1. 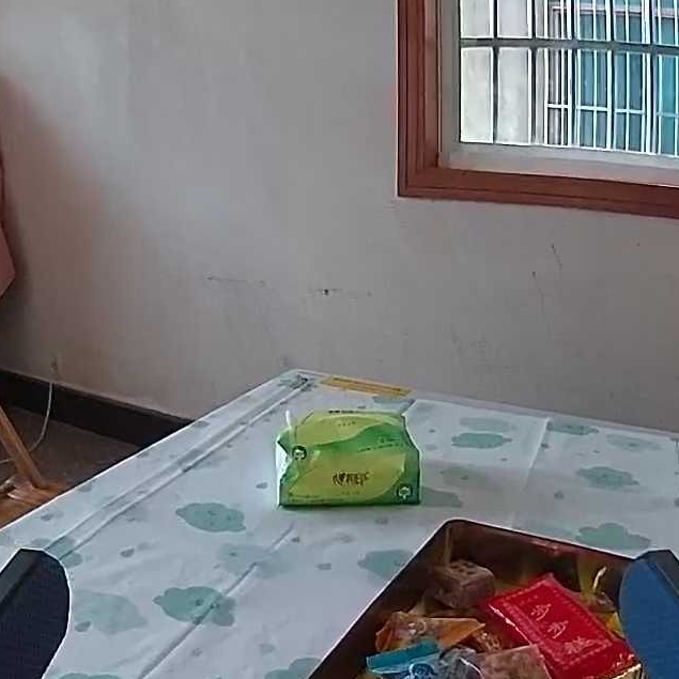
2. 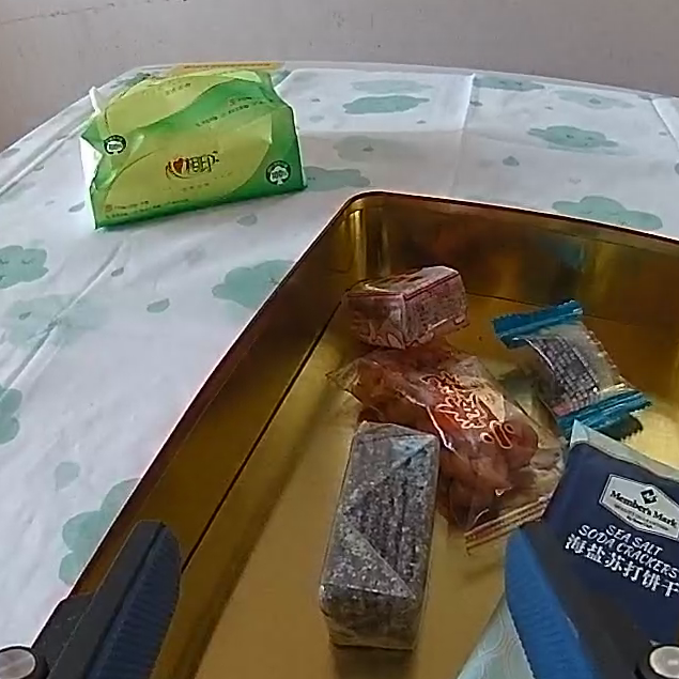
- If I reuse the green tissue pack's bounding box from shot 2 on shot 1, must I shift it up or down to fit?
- down
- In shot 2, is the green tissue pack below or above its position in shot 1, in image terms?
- above
